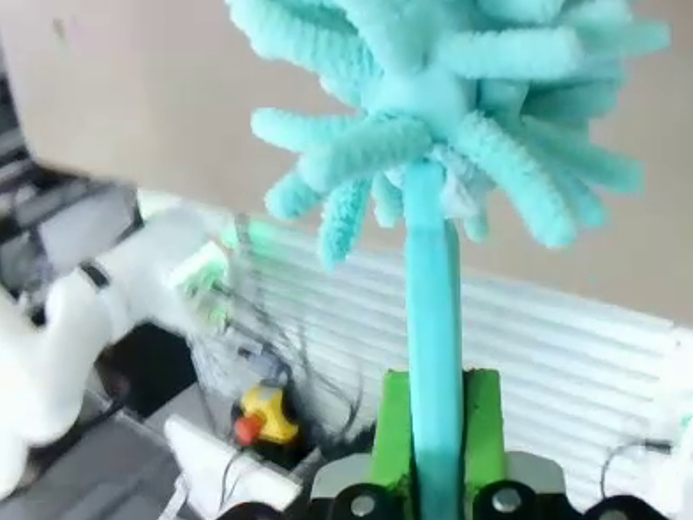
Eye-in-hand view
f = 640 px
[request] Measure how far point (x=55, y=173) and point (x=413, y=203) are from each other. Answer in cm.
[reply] approx. 254.0 centimetres
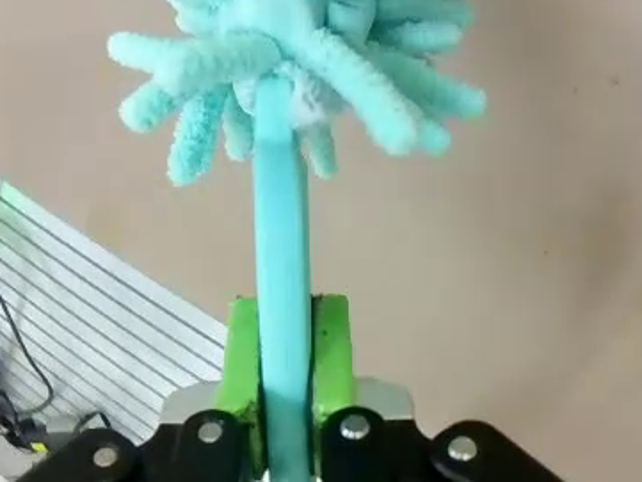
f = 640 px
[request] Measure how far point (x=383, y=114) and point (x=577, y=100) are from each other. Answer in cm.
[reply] approx. 30.4 centimetres
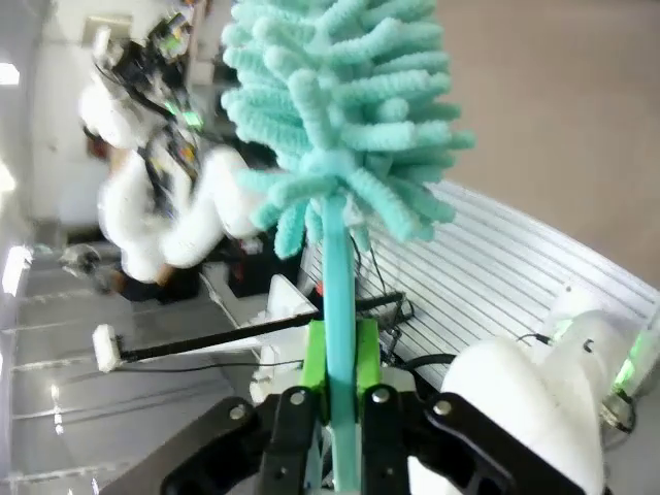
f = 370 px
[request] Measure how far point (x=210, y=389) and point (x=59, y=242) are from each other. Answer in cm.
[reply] approx. 346.2 centimetres
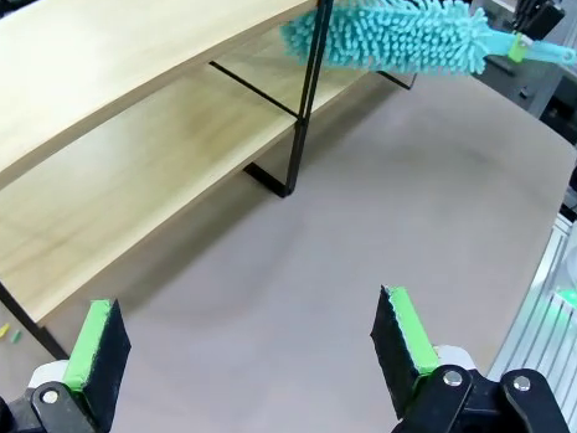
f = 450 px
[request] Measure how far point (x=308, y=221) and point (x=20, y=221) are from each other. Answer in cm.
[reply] approx. 40.6 centimetres
